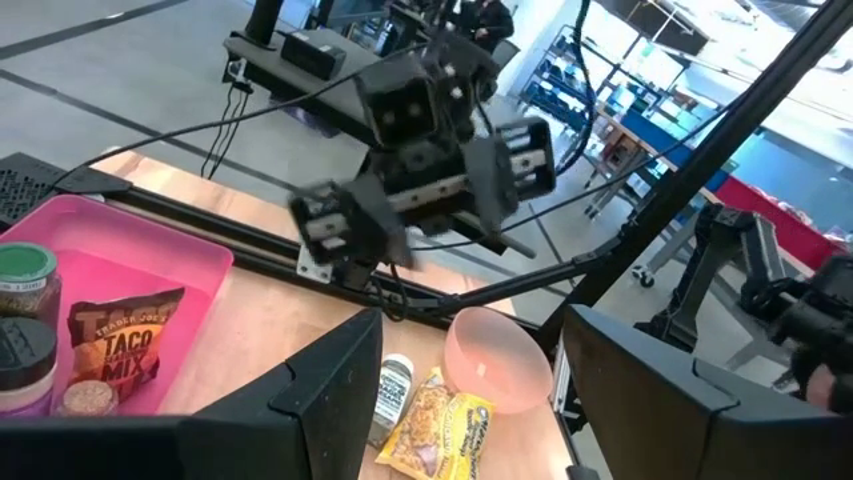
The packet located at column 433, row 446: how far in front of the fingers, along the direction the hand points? 27 centimetres
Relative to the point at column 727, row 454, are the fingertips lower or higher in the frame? higher
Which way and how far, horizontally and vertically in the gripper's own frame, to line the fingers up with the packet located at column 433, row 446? 1 centimetre to the left, then 31 centimetres down
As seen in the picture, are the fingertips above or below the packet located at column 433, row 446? above
